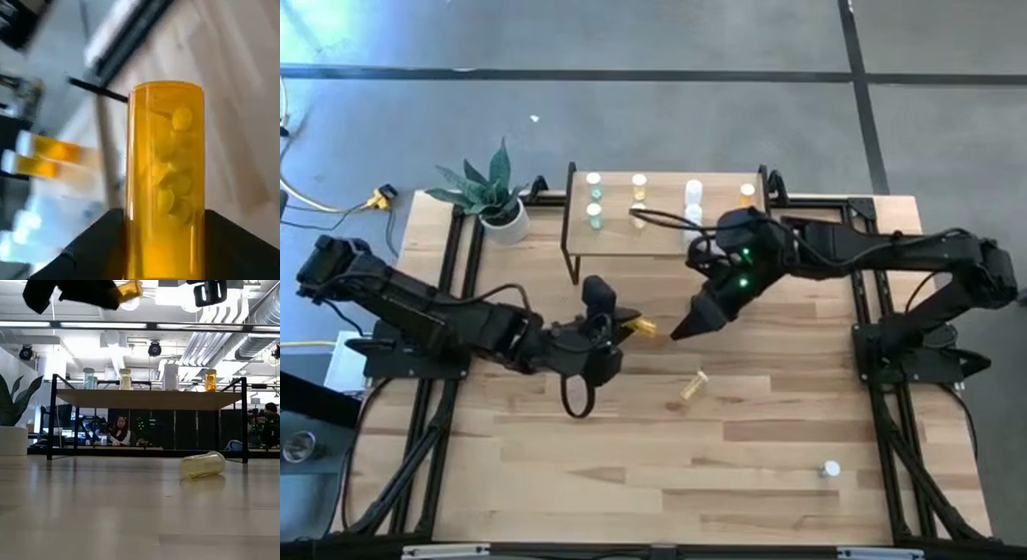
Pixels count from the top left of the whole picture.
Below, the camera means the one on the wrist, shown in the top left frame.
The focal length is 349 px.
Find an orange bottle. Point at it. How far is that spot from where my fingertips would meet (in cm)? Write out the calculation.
Where the fingertips would meet: at (167, 226), depth ≈ 11.0 cm
Orange bottle: at (166, 185), depth ≈ 9.3 cm
Ahead = object depth - fingertip depth = 9.3 - 11.0 = -1.7 cm
Right of the fingertips ≈ -0.2 cm
Down from the fingertips ≈ -1.4 cm
Total distance = sqrt(ahead^2 + right^2 + down^2) = sqrt((-1.7)^2 + (-0.2)^2 + (-1.4)^2) = 2.2 cm
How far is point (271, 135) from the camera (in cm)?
36.3
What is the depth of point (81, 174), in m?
0.383
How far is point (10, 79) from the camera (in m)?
4.505
